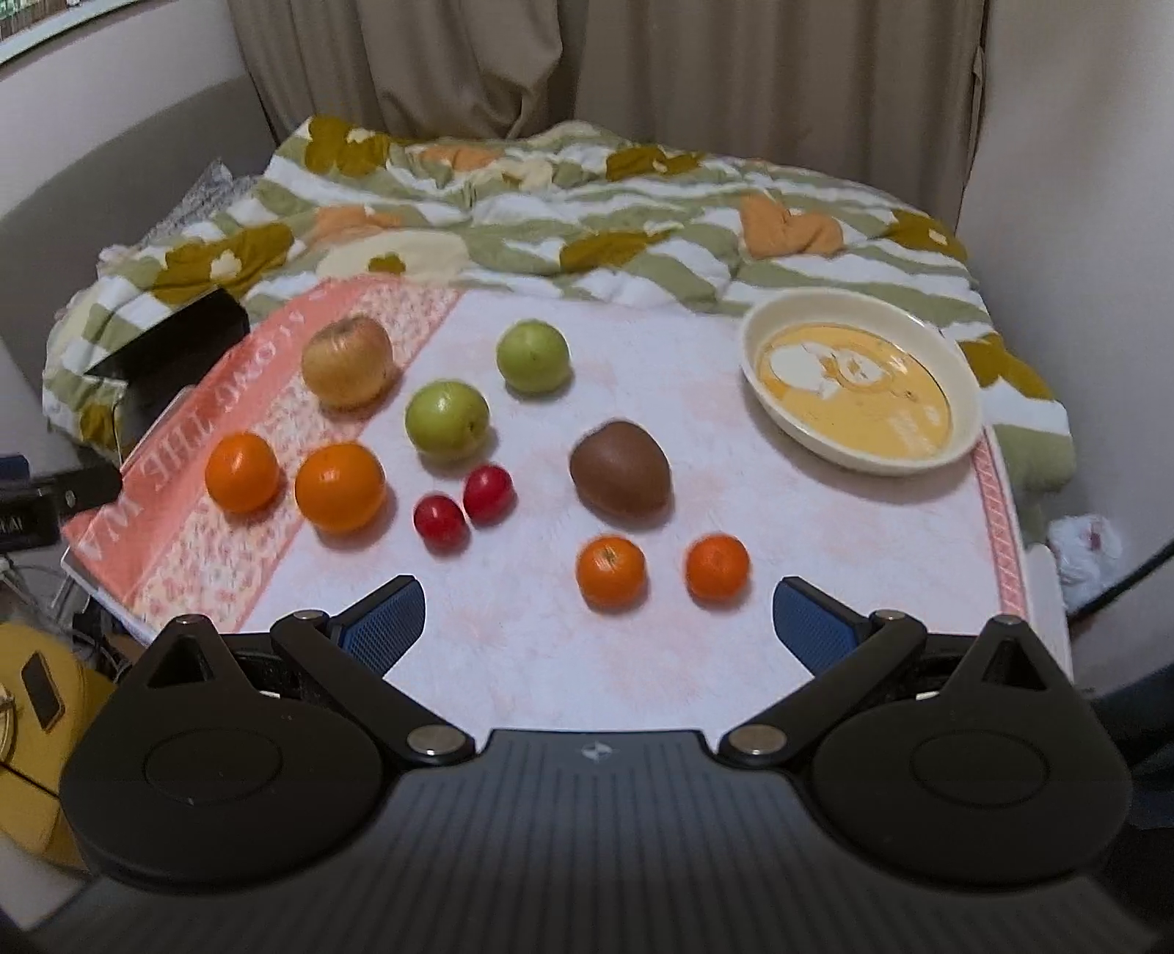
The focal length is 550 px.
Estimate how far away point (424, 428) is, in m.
0.328
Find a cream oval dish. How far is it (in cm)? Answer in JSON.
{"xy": [853, 376], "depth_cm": 39.5}
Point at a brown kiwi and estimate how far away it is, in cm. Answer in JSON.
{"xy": [621, 475], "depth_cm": 30.4}
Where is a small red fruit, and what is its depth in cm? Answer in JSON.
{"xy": [486, 488], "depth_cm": 31.3}
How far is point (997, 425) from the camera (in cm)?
49.9
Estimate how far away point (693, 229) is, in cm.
84.4
